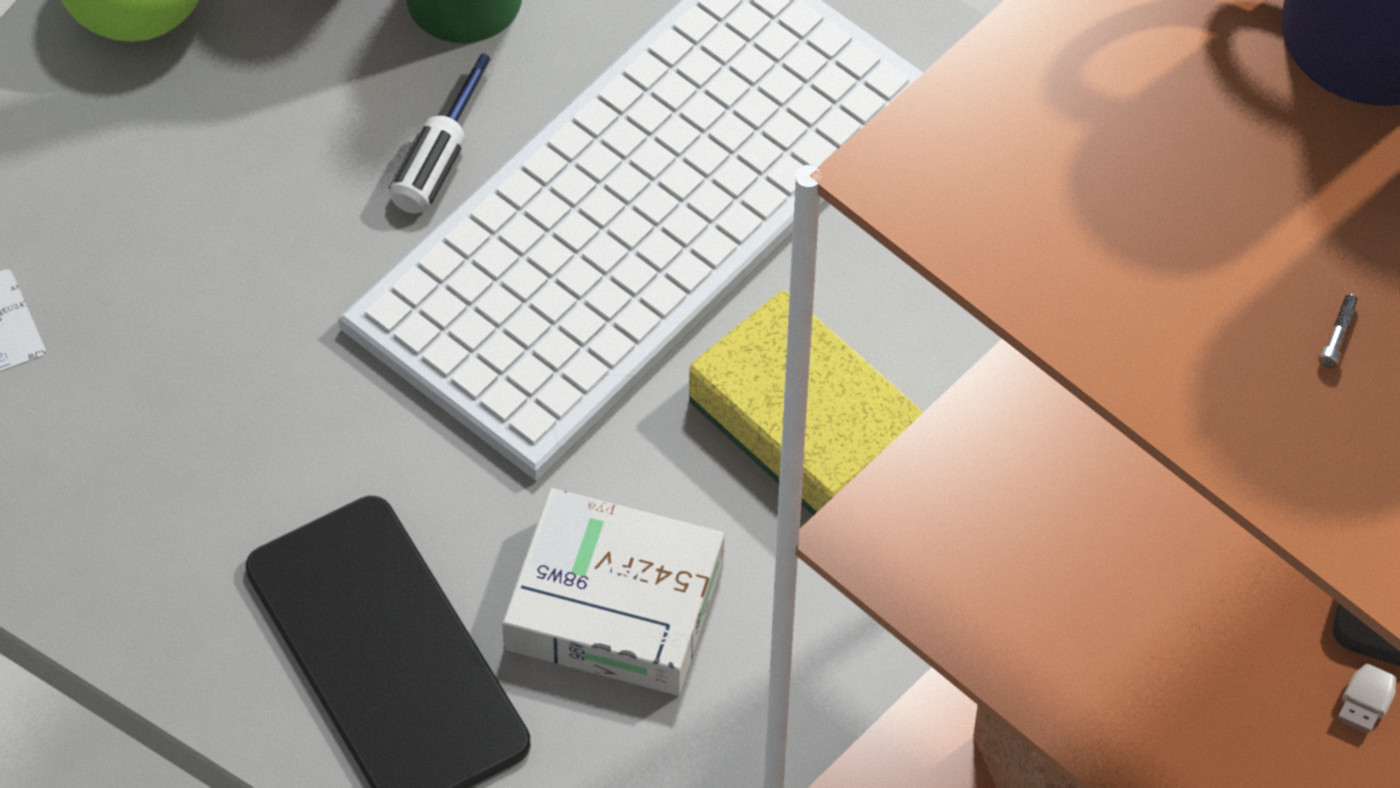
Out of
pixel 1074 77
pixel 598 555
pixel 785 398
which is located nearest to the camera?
pixel 1074 77

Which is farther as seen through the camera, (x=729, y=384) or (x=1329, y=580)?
(x=729, y=384)

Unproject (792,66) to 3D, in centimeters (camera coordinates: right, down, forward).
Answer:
(4.7, -16.5, 228.4)

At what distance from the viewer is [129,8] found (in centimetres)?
225.9

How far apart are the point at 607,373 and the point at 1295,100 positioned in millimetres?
625

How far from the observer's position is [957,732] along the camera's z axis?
2106mm

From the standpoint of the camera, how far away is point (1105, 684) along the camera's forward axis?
181.7cm

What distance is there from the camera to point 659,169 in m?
2.252

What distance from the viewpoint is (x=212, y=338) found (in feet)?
7.280

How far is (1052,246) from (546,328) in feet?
2.082

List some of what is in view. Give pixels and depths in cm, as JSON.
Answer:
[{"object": "phone", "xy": [387, 651], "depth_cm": 212.3}, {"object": "box", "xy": [613, 591], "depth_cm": 211.9}]

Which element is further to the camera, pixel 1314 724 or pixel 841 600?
pixel 841 600

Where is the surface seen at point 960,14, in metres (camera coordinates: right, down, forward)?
(0.134, -0.195, 2.323)

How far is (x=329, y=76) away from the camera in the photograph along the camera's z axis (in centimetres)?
229.9

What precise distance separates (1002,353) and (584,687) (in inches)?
12.99

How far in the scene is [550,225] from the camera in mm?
2234

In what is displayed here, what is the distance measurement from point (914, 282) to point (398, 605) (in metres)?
0.311

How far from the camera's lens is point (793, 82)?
2279mm
